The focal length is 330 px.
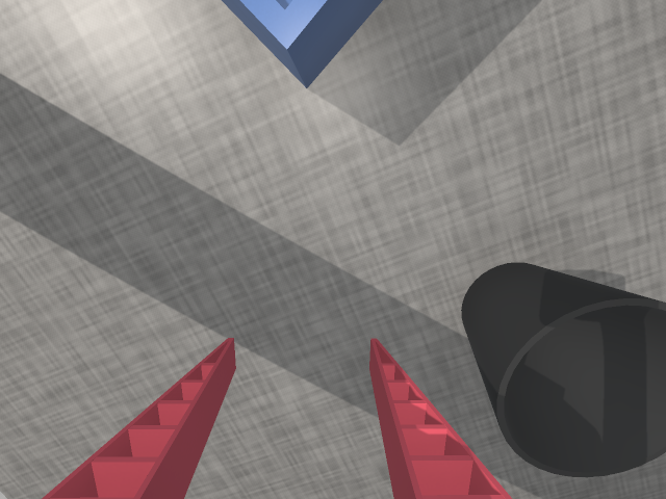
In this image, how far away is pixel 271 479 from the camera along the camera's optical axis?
26.2 centimetres

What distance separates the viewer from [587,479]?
0.26 meters

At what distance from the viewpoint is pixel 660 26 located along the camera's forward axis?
17.0 cm

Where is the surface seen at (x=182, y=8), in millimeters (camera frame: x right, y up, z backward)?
(-77, 123, -171)

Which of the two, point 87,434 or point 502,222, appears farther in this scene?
point 87,434

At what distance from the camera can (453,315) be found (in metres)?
0.22

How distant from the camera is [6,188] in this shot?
7.81 inches

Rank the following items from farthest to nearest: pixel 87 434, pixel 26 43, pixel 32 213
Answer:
1. pixel 87 434
2. pixel 32 213
3. pixel 26 43

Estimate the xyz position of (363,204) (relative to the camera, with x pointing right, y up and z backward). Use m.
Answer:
(0.018, 0.027, -0.199)

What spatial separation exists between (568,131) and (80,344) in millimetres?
333

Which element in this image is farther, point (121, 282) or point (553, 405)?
point (121, 282)

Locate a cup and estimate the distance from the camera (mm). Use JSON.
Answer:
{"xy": [573, 372], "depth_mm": 192}

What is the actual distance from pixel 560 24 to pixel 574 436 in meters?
0.21

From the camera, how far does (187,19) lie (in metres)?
0.17

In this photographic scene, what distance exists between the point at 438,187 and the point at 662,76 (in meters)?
0.13

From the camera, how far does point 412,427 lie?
0.10 m

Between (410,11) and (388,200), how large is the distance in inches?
3.77

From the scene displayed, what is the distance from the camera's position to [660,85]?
17.8 centimetres
